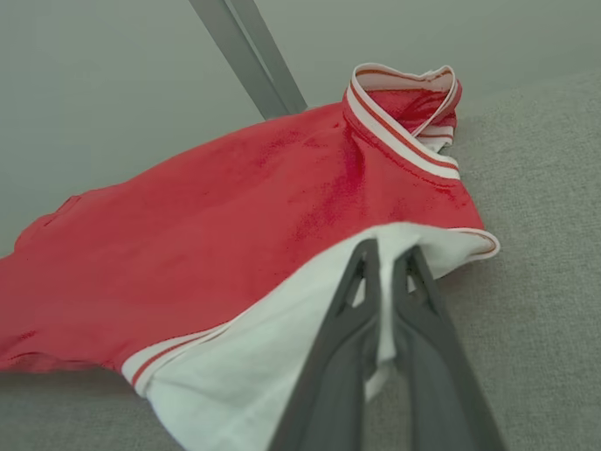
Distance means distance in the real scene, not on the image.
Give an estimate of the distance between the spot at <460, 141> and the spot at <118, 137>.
The distance from the spot at <460, 141> to the spot at <118, 137> is 647mm.
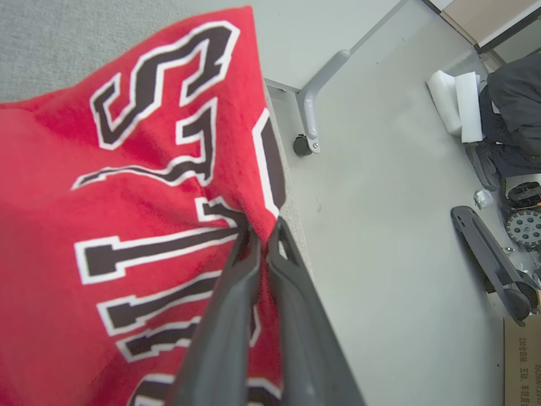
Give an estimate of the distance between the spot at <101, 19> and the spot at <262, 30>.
The distance from the spot at <101, 19> to the spot at <262, 30> is 478mm.
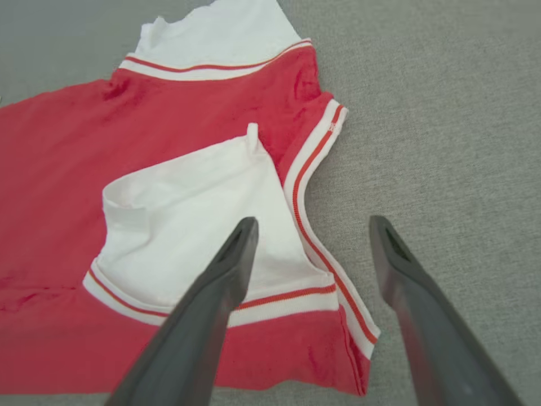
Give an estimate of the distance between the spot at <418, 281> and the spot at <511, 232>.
The distance from the spot at <418, 281> to the spot at <511, 232> is 121mm.
